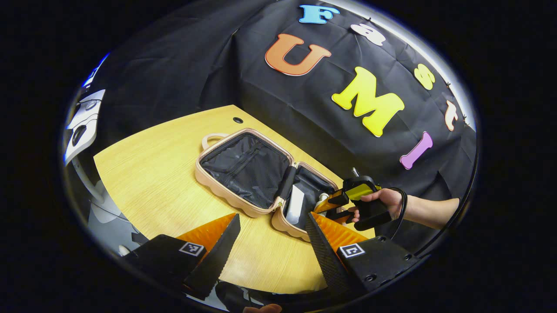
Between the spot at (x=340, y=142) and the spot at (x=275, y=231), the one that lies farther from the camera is the spot at (x=340, y=142).
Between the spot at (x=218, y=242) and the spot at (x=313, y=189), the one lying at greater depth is the spot at (x=313, y=189).
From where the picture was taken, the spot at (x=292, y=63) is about 52.0 cm away.
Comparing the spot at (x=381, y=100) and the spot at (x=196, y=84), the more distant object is the spot at (x=196, y=84).
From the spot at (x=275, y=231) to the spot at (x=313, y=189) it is 25.1 cm.
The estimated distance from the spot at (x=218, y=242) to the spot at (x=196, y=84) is 82.2 cm.
